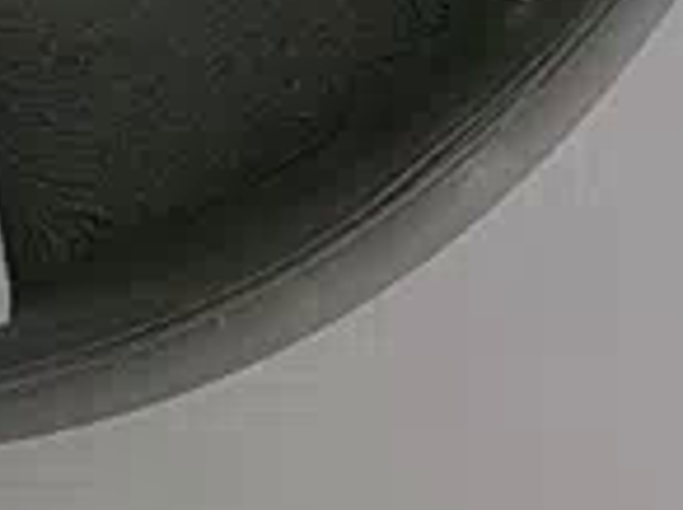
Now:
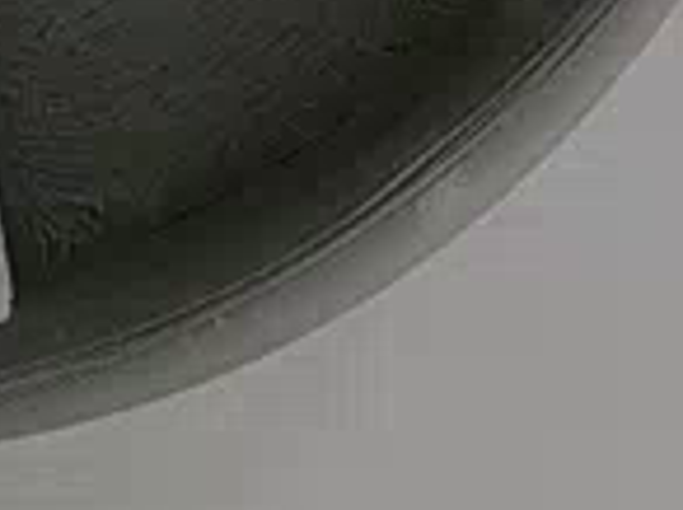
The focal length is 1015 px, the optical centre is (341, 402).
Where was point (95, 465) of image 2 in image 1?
[104, 503]
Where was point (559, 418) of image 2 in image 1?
[433, 434]
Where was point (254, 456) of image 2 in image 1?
[220, 484]
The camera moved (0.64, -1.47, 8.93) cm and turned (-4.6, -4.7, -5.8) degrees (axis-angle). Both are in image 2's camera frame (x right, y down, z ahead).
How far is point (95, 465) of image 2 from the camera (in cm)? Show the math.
In image 1: (104, 503)
Lens distortion: small
Without the rotation = (104, 503) rotated by (4.6, 4.7, 5.8) degrees = (186, 401)
Shift in x = 186 − 95 = 91 px
Pixels from centre = 186 − 341 = -155 px
Depth = (focal length × move right − pixels from centre × move ahead) ÷ shift = (1015 × 0.64 − (-155) × 8.93) ÷ 91 = (649.6 − (-1384.15)) ÷ 91 = 2033.75 ÷ 91 = 22.3 cm
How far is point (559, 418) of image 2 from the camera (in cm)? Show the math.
In image 1: (433, 434)
Lens distortion: small
Without the rotation = (433, 434) rotated by (4.6, 4.7, 5.8) degrees = (518, 366)
Shift in y = 366 − 418 = -52 px
Pixels from centre = 366 − 402 = -36 px
Depth = (focal length × move down − pixels from centre × move ahead) ÷ shift = (1015 × (-1.47) − (-36) × 8.93) ÷ (-52) = (-1492.05 − (-321.48)) ÷ (-52) = -1170.57 ÷ (-52) = 22.5 cm
